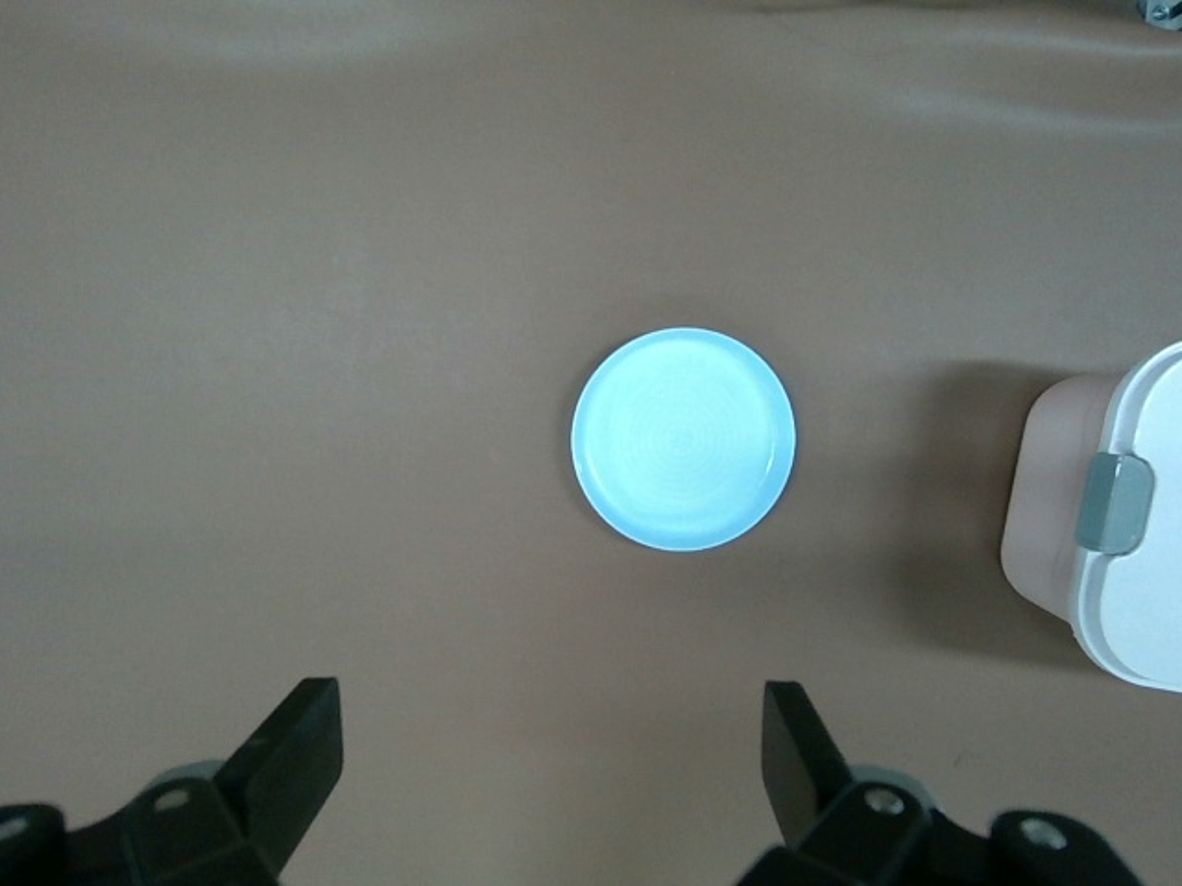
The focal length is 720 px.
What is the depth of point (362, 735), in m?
0.630
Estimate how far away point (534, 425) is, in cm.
61.0
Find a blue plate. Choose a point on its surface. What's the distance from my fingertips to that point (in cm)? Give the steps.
Where the fingertips would meet: pixel (552, 721), depth ≈ 16.4 cm
Blue plate: pixel (684, 434), depth ≈ 60.9 cm
Ahead = object depth - fingertip depth = 60.9 - 16.4 = 44.5 cm
Right of the fingertips ≈ 8.4 cm
Down from the fingertips ≈ -7.6 cm
Distance = √(ahead² + right² + down²) = √(44.5² + 8.4² + (-7.6)²) = 45.9 cm
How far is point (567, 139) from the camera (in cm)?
59.1
